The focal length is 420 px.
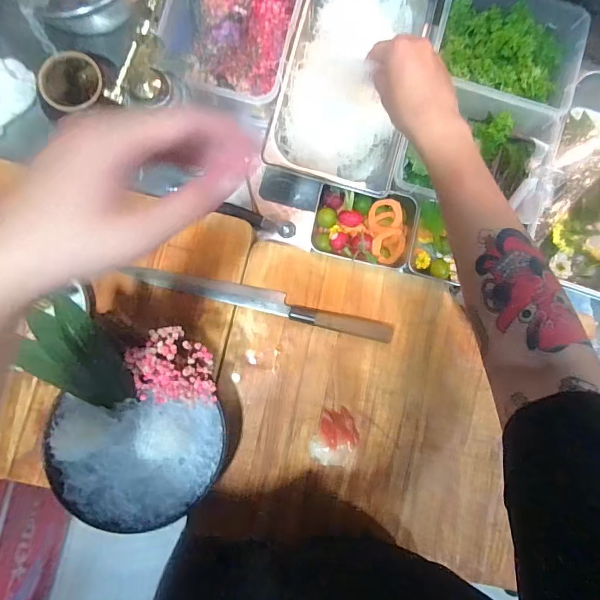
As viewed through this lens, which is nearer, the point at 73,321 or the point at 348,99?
the point at 73,321

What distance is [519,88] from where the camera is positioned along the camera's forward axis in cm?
53.9

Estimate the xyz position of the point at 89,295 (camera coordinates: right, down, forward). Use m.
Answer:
(-0.253, -0.008, 0.563)

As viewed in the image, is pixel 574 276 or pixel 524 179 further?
pixel 574 276

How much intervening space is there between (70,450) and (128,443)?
2.33 inches

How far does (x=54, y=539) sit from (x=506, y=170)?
1.469m

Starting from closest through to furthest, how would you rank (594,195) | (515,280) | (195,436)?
(515,280) < (195,436) < (594,195)

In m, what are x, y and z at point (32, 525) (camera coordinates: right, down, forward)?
(-0.644, 0.552, 1.170)

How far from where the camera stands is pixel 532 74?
1.747 ft

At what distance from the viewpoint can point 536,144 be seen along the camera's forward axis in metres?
0.523

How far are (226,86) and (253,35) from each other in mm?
77

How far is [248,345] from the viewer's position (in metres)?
0.568

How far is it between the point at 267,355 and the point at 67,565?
3.895 ft

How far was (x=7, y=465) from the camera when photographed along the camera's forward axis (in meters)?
0.575

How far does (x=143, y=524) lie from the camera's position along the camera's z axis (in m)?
0.514

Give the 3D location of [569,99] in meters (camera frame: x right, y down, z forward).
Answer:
(0.367, -0.272, 0.520)

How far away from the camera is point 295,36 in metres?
0.545

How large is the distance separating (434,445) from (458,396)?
0.073m

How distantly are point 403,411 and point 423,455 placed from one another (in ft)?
0.214

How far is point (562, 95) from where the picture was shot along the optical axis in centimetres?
52.9

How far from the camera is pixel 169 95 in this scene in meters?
0.444

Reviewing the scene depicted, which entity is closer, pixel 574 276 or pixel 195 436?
pixel 195 436

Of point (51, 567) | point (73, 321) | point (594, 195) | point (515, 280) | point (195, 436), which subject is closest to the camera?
point (515, 280)
